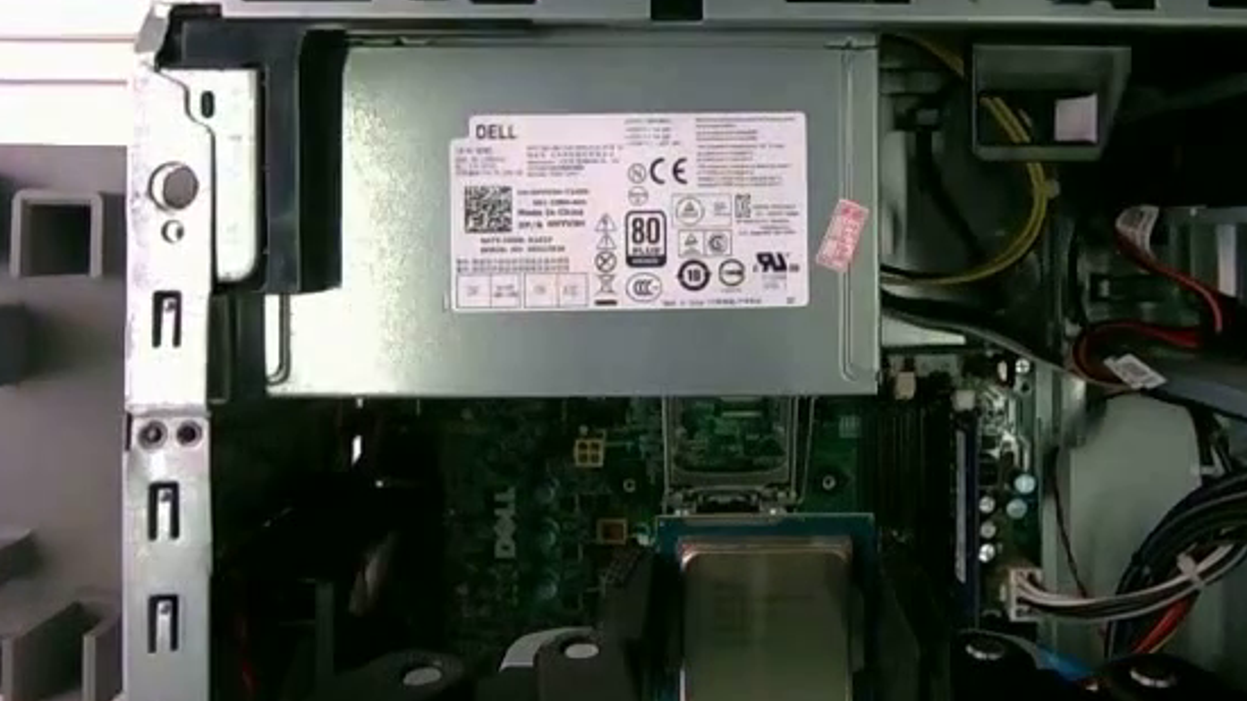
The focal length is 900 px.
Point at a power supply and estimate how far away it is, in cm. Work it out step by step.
Location: (581, 221)
Endpoints: (341, 214), (835, 214)
Size in pixels = 835 - 341 = 494 px
Actual size ≈ 10.7 cm
Depth = focal length · actual size / size in pixels = 900 · 10.7 / 494 = 19.5 cm
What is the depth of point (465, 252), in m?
0.194
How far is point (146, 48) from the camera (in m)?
0.179
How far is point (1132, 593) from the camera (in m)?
0.291
